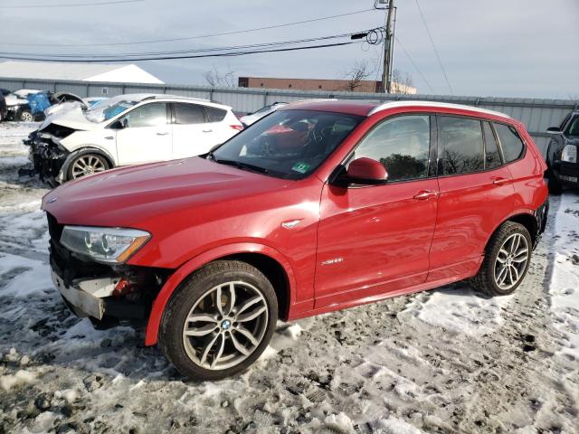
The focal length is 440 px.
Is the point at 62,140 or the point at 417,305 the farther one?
the point at 62,140

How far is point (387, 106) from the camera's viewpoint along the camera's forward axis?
3539 mm

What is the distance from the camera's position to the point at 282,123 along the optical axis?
392cm

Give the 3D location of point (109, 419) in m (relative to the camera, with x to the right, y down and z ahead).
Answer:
(-1.01, 1.14, 2.48)

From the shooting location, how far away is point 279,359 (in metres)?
3.15

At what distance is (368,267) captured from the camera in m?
3.31

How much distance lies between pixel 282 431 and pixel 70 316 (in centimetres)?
204

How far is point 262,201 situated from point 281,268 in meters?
0.48

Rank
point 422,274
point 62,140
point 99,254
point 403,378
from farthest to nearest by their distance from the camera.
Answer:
point 62,140 > point 422,274 > point 403,378 > point 99,254

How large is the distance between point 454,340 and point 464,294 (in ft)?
3.42

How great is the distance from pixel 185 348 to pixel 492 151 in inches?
129

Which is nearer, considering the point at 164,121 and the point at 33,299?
the point at 33,299

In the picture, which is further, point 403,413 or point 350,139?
point 350,139

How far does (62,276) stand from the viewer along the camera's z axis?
2.80 meters

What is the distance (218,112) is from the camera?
9.06m

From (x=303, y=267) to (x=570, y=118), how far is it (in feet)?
31.5

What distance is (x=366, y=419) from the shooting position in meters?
2.59

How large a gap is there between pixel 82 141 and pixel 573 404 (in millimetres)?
7573

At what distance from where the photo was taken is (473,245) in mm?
4012

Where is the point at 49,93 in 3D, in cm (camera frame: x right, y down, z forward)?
(-1168, -601, 2147)

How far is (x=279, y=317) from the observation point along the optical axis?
3203mm

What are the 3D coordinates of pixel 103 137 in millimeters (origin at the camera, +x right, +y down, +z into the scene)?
(-3261, -1389, 7742)

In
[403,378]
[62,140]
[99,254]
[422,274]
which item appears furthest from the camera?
[62,140]
